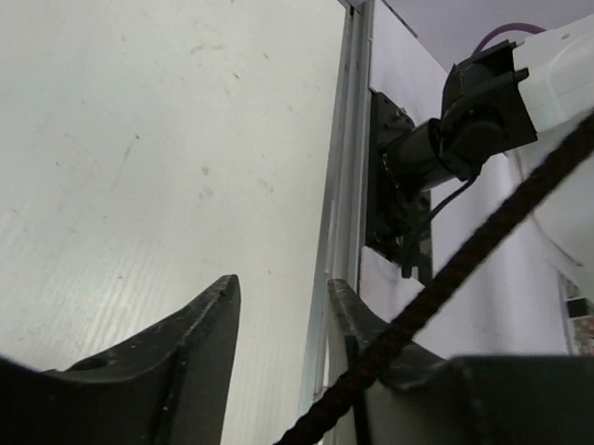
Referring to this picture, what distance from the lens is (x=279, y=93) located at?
1.241 ft

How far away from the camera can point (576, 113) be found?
1.084ft

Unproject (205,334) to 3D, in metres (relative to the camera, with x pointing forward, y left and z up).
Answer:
(0.098, 0.021, -0.026)

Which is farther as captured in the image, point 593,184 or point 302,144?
point 593,184

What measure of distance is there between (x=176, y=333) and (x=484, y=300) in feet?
1.614

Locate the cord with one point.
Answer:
(471,252)

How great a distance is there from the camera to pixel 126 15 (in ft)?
0.968

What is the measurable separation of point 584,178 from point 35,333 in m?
0.737

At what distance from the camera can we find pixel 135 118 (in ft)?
0.887

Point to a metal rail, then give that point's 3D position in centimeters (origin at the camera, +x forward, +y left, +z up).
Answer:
[334, 191], at (38.4, -3.3, 2.7)

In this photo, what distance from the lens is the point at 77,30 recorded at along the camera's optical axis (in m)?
0.265

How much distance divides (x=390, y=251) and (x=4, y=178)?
0.300 m

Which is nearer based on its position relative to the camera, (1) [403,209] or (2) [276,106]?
(2) [276,106]

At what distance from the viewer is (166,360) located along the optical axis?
77 mm

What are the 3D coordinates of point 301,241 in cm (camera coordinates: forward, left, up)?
(33.0, -0.3, -1.4)

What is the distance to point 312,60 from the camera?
434 mm

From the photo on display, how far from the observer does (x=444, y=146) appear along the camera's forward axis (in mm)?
385

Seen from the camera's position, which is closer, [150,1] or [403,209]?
[150,1]

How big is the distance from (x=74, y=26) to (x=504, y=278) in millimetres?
548
